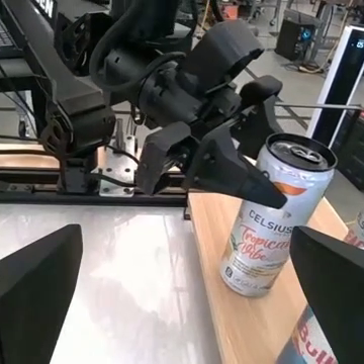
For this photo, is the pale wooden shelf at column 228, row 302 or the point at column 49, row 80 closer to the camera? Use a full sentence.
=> Out of the pale wooden shelf at column 228, row 302 and the point at column 49, row 80, closest to the camera is the pale wooden shelf at column 228, row 302.
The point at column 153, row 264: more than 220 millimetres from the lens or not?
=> Yes.
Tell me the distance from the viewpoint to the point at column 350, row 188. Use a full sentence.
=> The point at column 350, row 188 lies at roughly 2193 millimetres from the camera.
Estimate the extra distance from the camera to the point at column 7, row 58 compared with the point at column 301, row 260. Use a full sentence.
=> Along the optical axis, the point at column 7, row 58 is offset behind the point at column 301, row 260 by 685 millimetres.
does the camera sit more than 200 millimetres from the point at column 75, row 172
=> Yes.
